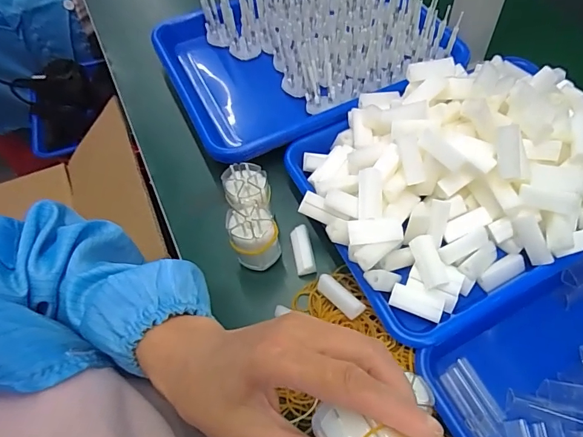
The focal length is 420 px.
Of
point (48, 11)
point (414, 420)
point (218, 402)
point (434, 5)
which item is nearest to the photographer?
point (414, 420)

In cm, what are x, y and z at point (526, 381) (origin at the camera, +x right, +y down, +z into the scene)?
(19.2, 13.2, 32.2)

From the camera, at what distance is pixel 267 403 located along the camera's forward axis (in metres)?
0.22

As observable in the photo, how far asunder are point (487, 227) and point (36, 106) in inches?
34.21

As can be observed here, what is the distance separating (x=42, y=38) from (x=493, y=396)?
1.13 meters

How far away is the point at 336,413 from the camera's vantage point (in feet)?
0.65

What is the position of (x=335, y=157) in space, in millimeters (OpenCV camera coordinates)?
(45, -59, 408)

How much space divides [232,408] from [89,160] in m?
0.78

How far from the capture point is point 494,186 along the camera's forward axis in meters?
0.36

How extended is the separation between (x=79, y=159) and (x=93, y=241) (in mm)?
593

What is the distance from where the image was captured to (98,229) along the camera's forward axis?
0.37 m

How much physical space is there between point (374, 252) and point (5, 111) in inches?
44.73

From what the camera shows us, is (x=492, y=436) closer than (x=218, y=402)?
No

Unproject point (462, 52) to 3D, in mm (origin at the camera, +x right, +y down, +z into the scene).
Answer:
(211, -201, 493)

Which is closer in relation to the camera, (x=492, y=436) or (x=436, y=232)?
(x=492, y=436)

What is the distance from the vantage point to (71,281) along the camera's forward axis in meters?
0.31

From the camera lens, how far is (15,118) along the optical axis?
1.15m

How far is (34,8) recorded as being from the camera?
0.99 metres

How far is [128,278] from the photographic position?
0.29 meters

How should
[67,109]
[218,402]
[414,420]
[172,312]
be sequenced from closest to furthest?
[414,420] → [218,402] → [172,312] → [67,109]

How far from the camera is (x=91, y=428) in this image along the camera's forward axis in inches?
10.30

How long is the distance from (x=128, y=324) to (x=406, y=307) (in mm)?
214

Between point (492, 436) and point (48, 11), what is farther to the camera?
point (48, 11)
